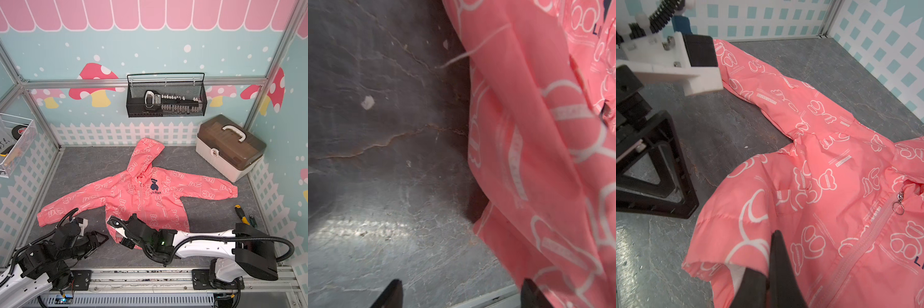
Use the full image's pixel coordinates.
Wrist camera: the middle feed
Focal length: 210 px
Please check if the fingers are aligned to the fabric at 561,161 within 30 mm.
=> No
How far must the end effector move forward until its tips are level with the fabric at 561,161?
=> Approximately 0.025 m
